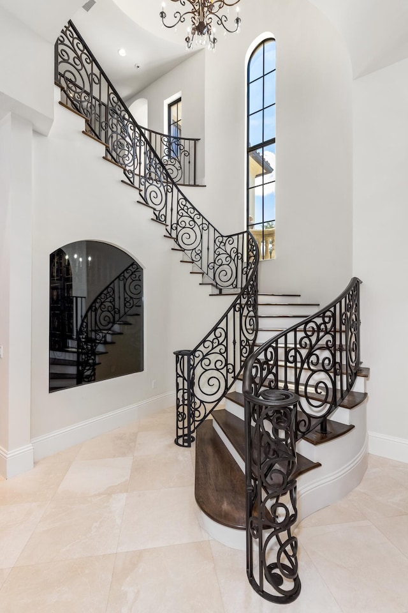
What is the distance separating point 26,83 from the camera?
2529 millimetres

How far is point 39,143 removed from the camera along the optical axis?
9.83 feet

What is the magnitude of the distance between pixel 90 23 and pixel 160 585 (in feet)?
26.3

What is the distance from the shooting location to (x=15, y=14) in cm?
236

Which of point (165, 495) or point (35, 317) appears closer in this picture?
point (165, 495)

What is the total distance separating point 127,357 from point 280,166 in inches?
161

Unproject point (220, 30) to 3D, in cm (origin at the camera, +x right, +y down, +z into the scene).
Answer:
(32, -546, 612)

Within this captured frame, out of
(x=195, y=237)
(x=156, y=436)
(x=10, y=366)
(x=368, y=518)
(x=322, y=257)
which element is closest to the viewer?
(x=368, y=518)

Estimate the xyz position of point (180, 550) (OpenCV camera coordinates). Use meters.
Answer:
(-0.14, 1.46, 1.85)

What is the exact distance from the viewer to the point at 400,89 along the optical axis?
3.03 meters

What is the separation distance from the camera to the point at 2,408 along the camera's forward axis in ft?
9.05

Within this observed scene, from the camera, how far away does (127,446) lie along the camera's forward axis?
3.24 m

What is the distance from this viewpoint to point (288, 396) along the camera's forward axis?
166 centimetres

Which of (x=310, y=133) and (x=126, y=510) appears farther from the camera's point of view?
(x=310, y=133)

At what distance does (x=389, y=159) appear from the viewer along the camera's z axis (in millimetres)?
3090

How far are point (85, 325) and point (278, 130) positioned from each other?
15.1ft

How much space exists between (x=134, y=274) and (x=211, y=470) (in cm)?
256

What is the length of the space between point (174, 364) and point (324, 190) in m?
3.49

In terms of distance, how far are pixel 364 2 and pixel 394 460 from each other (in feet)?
13.5

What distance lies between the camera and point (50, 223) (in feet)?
10.1

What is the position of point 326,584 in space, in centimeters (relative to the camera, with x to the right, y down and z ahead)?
(64, 146, 162)

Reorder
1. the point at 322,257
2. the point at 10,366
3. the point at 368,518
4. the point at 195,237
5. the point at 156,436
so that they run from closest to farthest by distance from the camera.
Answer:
the point at 368,518 → the point at 10,366 → the point at 156,436 → the point at 322,257 → the point at 195,237

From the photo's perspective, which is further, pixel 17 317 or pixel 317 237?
pixel 317 237
